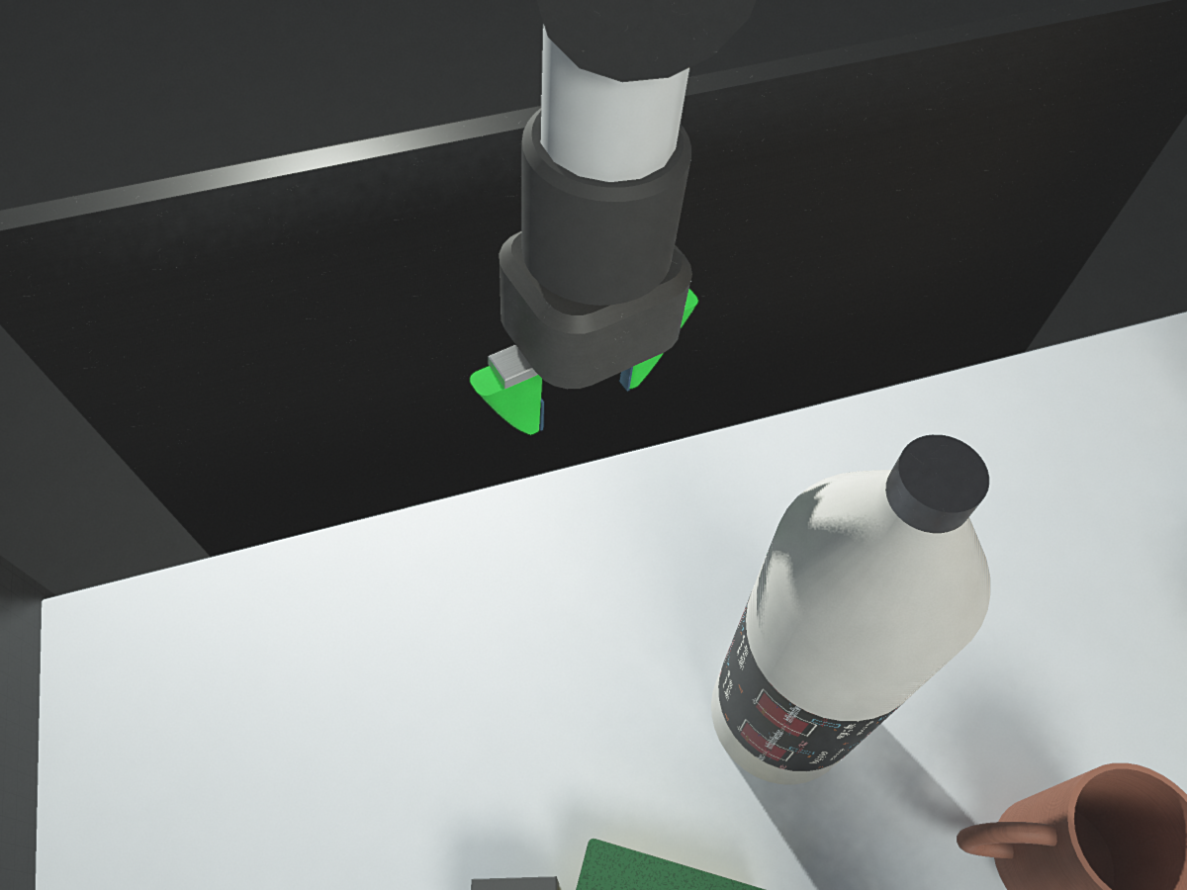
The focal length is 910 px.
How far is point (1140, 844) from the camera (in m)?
0.497
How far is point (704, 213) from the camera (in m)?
0.810
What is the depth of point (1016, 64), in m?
0.764
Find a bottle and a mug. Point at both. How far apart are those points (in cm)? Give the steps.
Bottle: at (854, 610), depth ≈ 34.1 cm
Mug: at (1110, 832), depth ≈ 52.1 cm
Offset across the image ≈ 25.5 cm
Depth offset = 52.1 - 34.1 = 18.0 cm
Total distance = √(offset across the image² + depth offset²) = √(25.5² + 18.0²) = 31.2 cm
